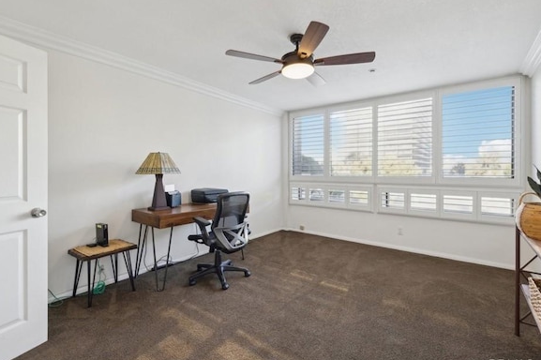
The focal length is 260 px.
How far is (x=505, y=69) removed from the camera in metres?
3.13

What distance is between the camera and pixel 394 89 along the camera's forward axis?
3.91m

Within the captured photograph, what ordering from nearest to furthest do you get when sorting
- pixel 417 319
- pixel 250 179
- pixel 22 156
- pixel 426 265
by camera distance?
pixel 22 156 < pixel 417 319 < pixel 426 265 < pixel 250 179

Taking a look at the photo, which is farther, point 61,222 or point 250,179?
point 250,179

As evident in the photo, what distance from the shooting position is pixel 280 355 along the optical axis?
184cm

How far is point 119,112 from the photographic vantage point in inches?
117

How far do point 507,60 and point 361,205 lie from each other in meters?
2.70

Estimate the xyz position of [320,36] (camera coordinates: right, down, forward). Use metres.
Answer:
(0.36, -1.04, 1.84)

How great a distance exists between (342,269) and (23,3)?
4.04 m

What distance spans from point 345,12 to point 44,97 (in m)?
2.38

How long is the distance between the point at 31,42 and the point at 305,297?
11.6 ft

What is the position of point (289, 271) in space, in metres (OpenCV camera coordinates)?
(0.24, 1.15, 3.31)

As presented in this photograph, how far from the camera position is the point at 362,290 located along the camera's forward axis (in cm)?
281

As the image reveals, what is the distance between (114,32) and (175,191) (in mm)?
1797

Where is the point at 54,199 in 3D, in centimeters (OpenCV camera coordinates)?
(-208, 18, 251)

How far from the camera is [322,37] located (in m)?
1.85

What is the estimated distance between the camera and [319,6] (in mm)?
1909

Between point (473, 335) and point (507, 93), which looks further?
point (507, 93)

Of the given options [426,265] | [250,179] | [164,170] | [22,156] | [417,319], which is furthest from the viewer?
[250,179]

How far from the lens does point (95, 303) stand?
250 centimetres

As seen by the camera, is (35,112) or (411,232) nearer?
(35,112)

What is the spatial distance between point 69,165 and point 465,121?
493cm

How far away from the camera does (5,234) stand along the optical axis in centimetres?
175
